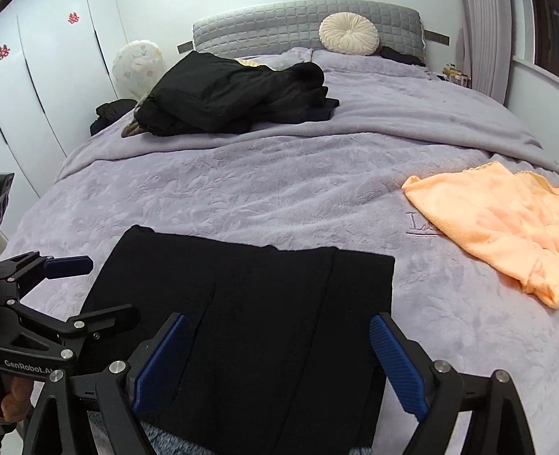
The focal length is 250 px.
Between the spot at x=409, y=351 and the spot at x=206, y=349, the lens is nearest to the spot at x=409, y=351.
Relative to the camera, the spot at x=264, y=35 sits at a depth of 1105 millimetres.
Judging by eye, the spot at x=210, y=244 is 191 millimetres from the camera.
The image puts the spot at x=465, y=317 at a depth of 142 millimetres.
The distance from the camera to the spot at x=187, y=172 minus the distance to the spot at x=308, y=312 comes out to 245 millimetres.
